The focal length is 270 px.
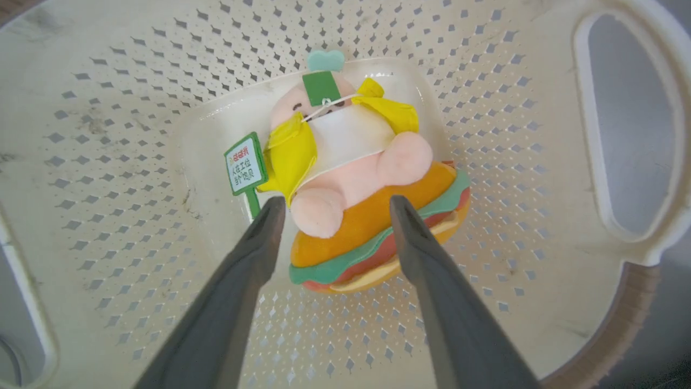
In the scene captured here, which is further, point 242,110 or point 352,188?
point 242,110

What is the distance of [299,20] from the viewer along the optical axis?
15.8cm

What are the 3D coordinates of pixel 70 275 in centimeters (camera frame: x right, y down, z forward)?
(-15.9, 5.1, 14.7)

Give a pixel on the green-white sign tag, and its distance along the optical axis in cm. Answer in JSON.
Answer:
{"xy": [246, 164], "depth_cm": 19.2}

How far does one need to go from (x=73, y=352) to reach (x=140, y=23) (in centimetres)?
17.9

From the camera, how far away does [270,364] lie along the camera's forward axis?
0.182m

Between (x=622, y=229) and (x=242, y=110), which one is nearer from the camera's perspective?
(x=622, y=229)

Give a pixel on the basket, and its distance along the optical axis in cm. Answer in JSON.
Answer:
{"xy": [135, 108], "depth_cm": 18.9}

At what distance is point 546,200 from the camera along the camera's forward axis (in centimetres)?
14.4

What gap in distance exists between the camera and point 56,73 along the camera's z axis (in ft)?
0.421

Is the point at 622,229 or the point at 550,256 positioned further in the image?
the point at 550,256

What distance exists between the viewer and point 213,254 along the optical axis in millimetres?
258

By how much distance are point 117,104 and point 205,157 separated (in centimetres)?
8.2

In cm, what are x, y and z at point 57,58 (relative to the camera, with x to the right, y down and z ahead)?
(-14.2, -6.4, 12.2)

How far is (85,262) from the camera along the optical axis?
0.156 meters

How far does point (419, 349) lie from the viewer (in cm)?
16.1

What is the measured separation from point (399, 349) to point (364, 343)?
0.026 metres

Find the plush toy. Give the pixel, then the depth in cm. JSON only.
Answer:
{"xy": [356, 179], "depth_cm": 17.3}

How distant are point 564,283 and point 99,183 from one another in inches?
11.39

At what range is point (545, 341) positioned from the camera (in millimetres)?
127
